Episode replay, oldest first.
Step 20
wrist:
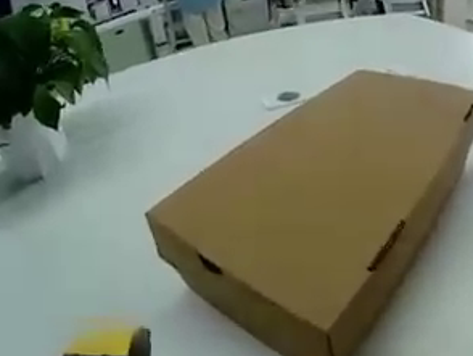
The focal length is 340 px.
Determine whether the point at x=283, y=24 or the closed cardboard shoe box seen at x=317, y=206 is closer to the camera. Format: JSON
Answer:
{"answer": "closed cardboard shoe box seen at x=317, y=206"}
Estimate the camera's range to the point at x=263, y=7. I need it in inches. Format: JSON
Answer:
{"answer_in": 110.6}
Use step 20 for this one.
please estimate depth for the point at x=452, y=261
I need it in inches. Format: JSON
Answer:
{"answer_in": 9.3}
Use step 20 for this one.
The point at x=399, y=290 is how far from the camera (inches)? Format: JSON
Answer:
{"answer_in": 9.2}
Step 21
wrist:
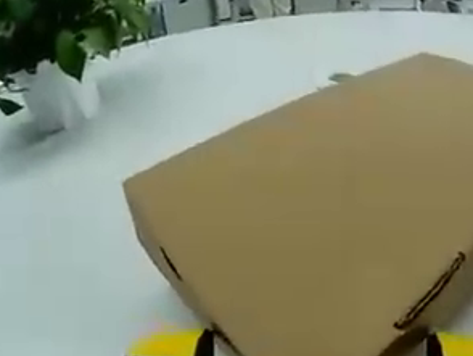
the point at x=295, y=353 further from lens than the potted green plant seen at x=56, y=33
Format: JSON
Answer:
{"answer": false}
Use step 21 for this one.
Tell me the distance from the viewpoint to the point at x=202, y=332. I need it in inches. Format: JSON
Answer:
{"answer_in": 4.2}
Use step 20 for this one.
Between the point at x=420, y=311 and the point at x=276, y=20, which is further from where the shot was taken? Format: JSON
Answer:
{"answer": "point at x=276, y=20"}
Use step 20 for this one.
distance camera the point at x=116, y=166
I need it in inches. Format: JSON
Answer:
{"answer_in": 20.0}
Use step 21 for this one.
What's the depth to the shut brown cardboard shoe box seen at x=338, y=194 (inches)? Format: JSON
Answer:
{"answer_in": 5.3}
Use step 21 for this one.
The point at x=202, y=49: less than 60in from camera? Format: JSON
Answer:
{"answer": true}
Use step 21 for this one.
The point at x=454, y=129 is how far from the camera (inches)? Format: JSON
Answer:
{"answer_in": 6.1}
